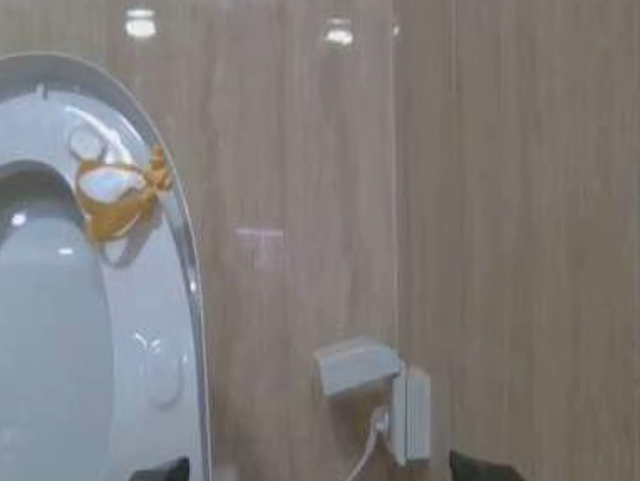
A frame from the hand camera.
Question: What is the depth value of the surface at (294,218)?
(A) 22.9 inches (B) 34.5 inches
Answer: (B)

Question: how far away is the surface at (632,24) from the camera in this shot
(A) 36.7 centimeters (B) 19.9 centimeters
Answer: (A)

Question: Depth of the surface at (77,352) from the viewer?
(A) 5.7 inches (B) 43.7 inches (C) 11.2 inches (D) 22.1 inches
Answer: (D)

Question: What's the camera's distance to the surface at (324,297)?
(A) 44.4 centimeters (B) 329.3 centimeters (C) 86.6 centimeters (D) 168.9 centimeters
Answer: (C)

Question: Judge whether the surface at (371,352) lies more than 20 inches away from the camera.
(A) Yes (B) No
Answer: (A)

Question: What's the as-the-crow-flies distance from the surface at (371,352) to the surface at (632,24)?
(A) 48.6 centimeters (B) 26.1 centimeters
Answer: (A)

